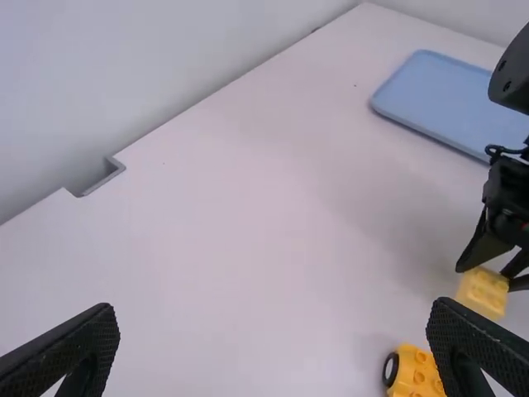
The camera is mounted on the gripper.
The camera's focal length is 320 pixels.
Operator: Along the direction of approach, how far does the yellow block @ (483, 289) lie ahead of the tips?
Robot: Around 0.153 m to go.
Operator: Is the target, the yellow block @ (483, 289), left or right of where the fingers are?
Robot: Right, judging by the image.
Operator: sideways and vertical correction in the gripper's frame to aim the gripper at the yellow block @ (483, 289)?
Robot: It's 0.190 m to the right and 0.124 m down in the gripper's frame.
